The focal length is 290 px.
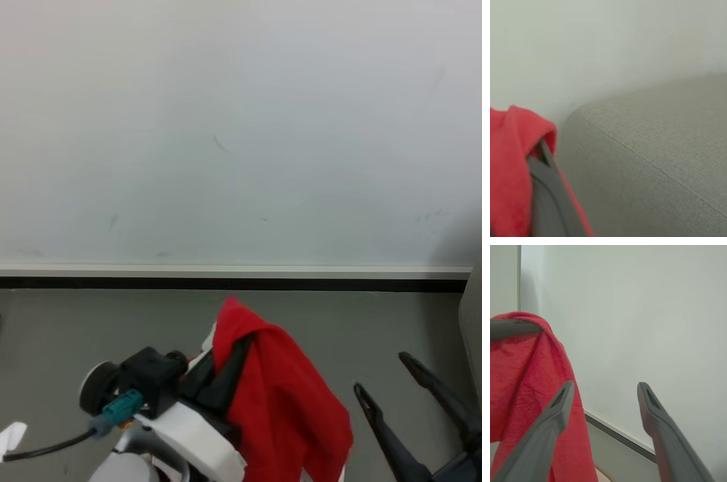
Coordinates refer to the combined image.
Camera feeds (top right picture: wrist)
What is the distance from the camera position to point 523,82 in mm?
672

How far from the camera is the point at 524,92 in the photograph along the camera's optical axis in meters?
0.692

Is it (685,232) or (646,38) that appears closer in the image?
(685,232)

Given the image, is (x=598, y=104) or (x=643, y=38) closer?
(x=598, y=104)

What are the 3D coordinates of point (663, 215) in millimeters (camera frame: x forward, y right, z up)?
(519, 82, -155)

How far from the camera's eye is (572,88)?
81.2 cm

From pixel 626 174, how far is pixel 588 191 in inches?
4.05

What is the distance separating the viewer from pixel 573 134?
25.51 inches

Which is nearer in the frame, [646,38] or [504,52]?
[504,52]

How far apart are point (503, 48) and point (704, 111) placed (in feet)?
1.489

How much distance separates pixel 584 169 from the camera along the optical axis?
62.0 cm

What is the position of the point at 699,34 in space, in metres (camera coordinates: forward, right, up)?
(1.153, 0.313, 0.302)

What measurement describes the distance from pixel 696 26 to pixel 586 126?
67.2 centimetres

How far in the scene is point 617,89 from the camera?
955mm

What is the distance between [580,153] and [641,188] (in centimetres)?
14.5

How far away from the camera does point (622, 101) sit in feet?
2.303

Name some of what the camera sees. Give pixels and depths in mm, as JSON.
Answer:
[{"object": "seat", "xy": [659, 158], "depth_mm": 559}]

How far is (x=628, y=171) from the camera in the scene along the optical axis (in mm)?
564
